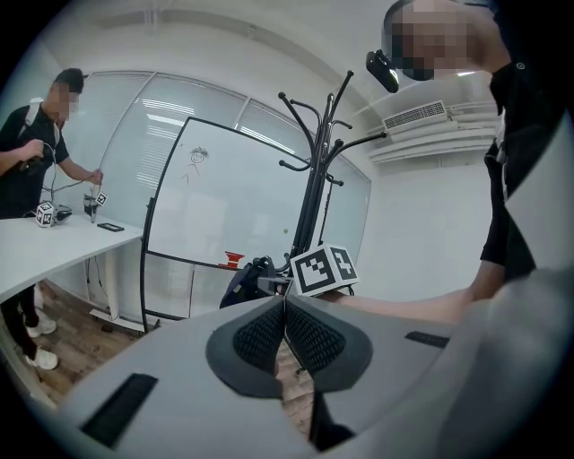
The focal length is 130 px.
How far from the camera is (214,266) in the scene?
768 mm

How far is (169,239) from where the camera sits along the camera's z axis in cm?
63.7

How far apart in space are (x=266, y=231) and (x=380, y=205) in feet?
6.694

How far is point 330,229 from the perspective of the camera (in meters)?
1.680

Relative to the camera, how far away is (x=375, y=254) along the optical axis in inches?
74.20

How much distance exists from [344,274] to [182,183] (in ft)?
2.943

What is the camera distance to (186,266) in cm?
97.8

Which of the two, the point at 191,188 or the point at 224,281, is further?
the point at 224,281

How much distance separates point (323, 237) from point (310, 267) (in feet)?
4.965

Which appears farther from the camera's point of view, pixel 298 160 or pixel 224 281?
pixel 224 281

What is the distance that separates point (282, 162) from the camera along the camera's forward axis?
1.433 feet

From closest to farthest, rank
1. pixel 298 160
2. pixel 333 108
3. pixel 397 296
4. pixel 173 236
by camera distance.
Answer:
pixel 333 108
pixel 173 236
pixel 298 160
pixel 397 296

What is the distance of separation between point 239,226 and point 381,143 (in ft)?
8.815

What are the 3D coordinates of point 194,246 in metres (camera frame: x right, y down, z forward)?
(-0.544, 0.099, 0.707)

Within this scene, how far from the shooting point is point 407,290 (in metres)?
1.392

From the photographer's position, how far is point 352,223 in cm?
189.2

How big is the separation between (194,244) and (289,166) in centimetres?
68.6

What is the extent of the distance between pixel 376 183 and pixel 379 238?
3.229 feet

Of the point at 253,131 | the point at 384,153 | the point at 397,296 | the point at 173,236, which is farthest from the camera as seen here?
the point at 384,153

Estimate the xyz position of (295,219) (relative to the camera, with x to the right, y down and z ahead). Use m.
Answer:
(0.068, -0.082, 0.996)

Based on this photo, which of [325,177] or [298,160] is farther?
[298,160]

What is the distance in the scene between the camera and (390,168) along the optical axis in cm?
189.9

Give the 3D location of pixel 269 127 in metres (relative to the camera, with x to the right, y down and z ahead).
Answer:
(-0.172, -1.052, 1.186)
